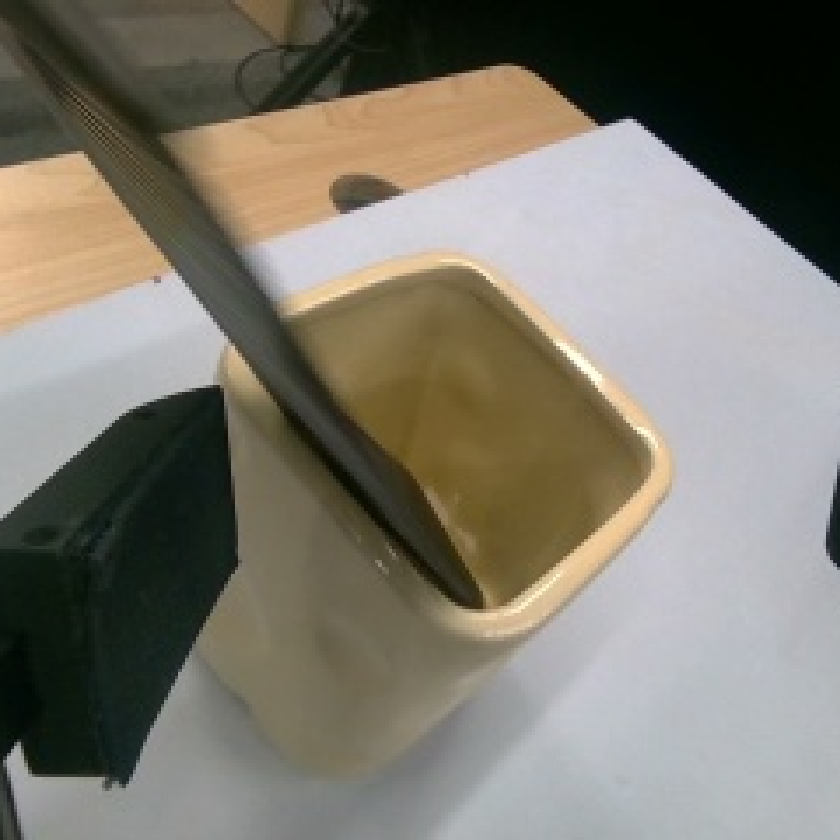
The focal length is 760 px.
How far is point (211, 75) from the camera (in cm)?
156.7
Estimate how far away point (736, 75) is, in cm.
107.3
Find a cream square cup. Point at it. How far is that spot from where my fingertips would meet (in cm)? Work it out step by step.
Where the fingertips would meet: at (523, 433), depth ≈ 11.2 cm
Cream square cup: at (348, 656), depth ≈ 15.1 cm
Ahead = object depth - fingertip depth = 15.1 - 11.2 = 3.9 cm
Right of the fingertips ≈ -3.1 cm
Down from the fingertips ≈ 4.5 cm
Total distance = √(ahead² + right² + down²) = √(3.9² + (-3.1)² + 4.5²) = 6.7 cm
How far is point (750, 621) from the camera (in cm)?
30.7
